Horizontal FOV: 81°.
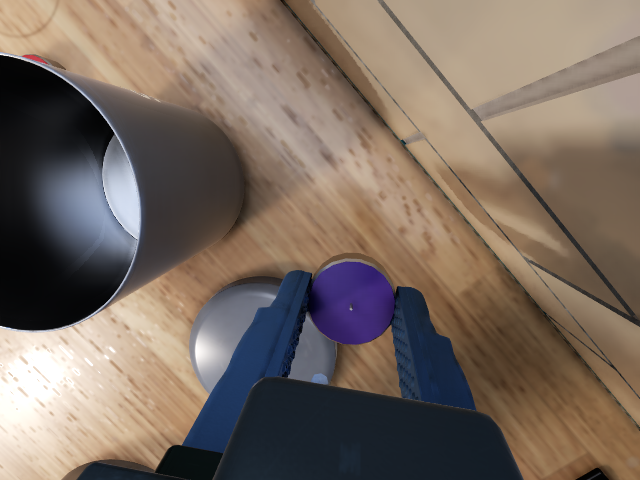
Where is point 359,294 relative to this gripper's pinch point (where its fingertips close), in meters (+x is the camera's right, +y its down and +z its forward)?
(0.002, -0.002, -0.011)

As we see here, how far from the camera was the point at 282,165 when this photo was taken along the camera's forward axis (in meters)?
0.264

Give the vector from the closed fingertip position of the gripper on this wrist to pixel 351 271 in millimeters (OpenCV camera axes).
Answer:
(-1, -12, -12)

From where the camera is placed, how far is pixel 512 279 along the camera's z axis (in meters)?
0.266

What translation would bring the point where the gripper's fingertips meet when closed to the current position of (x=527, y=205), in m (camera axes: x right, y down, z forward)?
(0.049, -0.035, -0.052)

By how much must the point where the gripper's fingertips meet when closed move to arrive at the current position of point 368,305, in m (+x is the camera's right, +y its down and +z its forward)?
(0.006, 0.002, -0.010)

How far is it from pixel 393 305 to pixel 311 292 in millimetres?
34

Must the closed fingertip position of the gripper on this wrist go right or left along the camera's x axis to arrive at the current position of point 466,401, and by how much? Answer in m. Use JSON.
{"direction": "right", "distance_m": 0.023}

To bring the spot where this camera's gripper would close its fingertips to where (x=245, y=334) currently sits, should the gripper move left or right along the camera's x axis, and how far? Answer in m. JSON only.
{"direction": "left", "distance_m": 0.036}

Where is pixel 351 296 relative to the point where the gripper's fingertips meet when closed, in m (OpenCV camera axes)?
(-0.001, -0.001, -0.010)

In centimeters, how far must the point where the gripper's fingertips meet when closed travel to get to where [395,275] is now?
11.4

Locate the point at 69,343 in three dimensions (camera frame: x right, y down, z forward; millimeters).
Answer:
(-205, 85, 309)

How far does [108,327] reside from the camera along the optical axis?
11.93 inches

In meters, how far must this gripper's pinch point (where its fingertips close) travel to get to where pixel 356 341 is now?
0.020

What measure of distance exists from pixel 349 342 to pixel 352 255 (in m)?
0.037

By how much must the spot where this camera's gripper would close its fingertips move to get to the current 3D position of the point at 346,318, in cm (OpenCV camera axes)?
(-0.3, 0.8, -0.9)

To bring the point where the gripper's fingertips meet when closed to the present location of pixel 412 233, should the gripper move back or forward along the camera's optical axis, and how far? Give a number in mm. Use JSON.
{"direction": "forward", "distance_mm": 99}

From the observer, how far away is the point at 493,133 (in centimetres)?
9.5

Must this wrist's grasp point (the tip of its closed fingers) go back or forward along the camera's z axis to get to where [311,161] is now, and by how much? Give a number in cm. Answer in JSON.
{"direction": "forward", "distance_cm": 9.5}

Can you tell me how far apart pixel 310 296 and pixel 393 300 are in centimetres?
3.4
